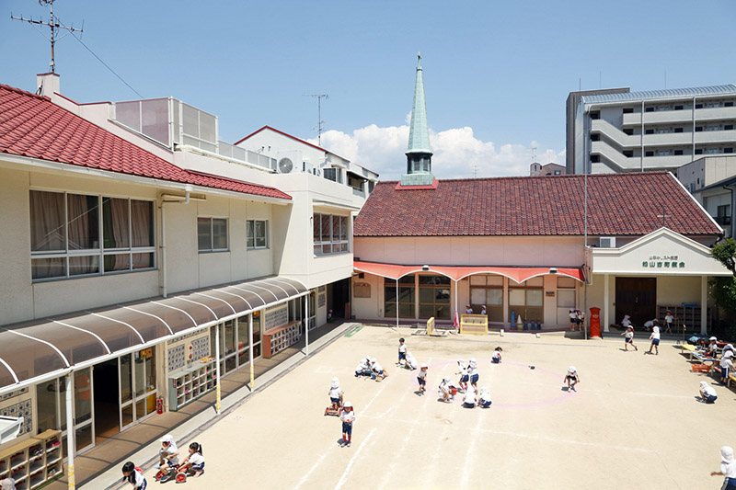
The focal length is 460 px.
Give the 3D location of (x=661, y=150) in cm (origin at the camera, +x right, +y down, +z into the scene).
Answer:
(2991, -964, 4641)

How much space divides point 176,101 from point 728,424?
18430 mm

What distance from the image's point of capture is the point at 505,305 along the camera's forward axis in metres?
24.6

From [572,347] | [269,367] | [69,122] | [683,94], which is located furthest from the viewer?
[683,94]

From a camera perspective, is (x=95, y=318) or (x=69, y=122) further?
(x=69, y=122)

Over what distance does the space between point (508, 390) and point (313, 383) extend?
638 centimetres

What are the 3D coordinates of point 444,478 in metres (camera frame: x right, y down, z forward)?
(1.58, 4.80, 9.37)

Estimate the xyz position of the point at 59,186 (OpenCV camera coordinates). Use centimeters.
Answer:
(-648, -124, 958)

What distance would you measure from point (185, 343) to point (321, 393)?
173 inches

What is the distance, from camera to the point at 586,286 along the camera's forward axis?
22234mm

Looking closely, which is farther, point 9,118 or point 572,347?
point 572,347

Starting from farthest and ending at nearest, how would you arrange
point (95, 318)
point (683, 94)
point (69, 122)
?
point (683, 94) > point (69, 122) > point (95, 318)

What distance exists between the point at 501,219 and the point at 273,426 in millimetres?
18056

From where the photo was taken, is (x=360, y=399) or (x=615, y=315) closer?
(x=360, y=399)

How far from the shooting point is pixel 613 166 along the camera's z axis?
47.8 meters

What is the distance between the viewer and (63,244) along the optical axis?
9.75 m

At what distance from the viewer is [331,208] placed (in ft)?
68.8

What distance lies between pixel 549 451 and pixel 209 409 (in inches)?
355

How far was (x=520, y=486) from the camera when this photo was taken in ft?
29.6

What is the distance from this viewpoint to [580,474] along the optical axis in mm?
9484

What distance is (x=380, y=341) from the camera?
21547 mm

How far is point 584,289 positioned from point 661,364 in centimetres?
568

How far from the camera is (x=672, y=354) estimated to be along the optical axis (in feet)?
62.3
